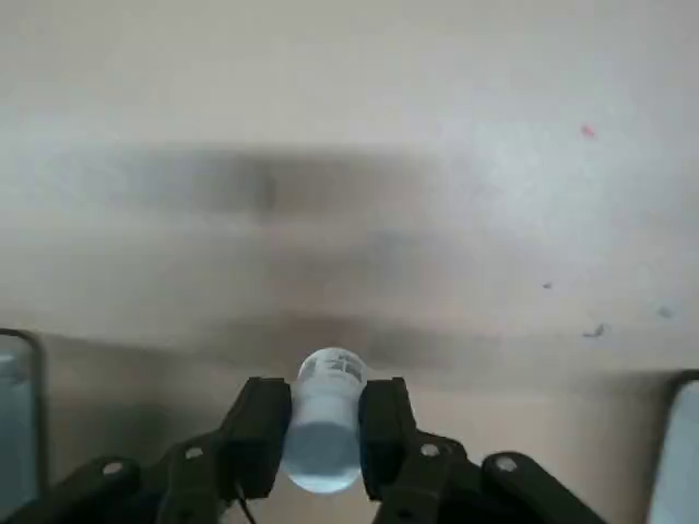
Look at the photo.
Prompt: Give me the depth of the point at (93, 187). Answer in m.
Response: The camera is separated from the point at (93, 187) by 0.220 meters.

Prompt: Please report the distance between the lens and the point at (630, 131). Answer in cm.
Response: The point at (630, 131) is at a depth of 19.5 centimeters.

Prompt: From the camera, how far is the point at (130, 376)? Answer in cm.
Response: The distance from the camera to the point at (130, 376) is 24.0 centimeters.

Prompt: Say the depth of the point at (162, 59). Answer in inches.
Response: The depth of the point at (162, 59) is 8.1 inches.

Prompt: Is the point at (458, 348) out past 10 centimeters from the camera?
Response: Yes.

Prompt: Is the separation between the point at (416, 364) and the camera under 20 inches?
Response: Yes.

